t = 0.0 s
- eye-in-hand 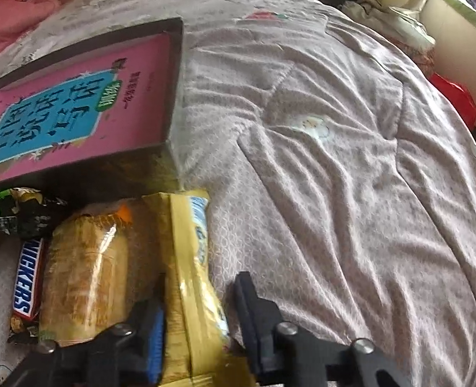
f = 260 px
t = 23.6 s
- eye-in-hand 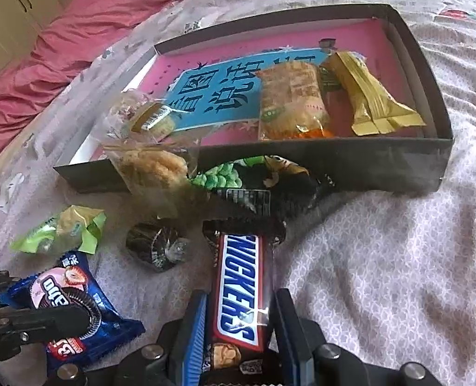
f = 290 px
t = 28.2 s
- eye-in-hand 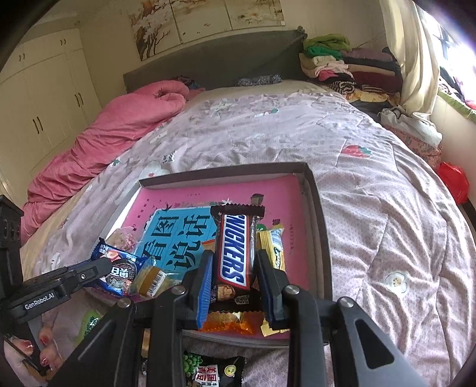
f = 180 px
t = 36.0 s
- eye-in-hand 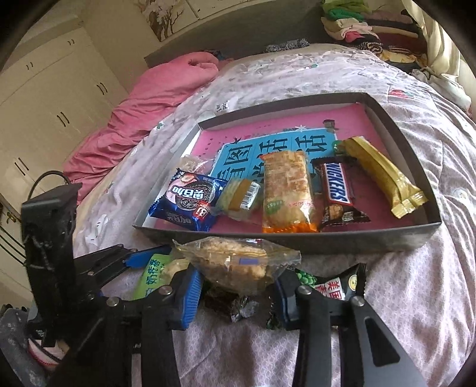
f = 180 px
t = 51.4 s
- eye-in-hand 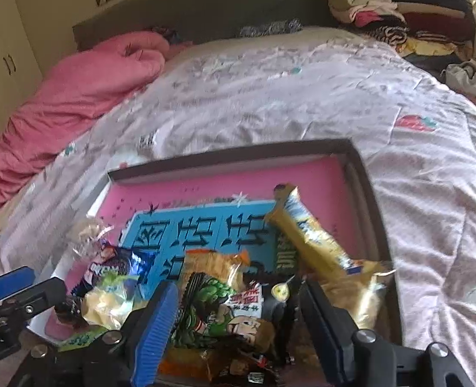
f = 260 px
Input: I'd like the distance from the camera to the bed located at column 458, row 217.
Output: 175mm
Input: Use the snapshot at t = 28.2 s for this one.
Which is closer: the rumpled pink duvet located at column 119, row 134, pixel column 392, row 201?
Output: pixel column 392, row 201
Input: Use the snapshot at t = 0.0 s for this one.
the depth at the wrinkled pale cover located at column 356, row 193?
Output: 154mm
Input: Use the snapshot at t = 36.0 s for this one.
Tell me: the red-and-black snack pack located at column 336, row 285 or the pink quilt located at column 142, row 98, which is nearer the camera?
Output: the red-and-black snack pack
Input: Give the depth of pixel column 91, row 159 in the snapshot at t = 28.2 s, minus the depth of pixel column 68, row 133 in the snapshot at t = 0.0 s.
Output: 346mm
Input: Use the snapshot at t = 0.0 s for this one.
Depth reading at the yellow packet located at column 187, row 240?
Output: 114mm
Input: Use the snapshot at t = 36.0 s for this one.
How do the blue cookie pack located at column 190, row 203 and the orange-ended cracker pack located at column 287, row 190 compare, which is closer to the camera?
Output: the orange-ended cracker pack
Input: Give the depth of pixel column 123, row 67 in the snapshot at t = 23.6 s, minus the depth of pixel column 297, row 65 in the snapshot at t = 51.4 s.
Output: -232mm
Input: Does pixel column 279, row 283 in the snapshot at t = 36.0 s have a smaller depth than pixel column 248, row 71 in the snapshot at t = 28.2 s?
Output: yes
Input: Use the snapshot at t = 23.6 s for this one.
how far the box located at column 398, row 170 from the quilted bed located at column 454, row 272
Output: 57mm
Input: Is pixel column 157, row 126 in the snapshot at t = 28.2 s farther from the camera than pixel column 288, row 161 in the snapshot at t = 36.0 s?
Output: yes
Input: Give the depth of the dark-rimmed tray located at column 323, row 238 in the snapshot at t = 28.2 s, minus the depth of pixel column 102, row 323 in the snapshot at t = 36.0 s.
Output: 109mm
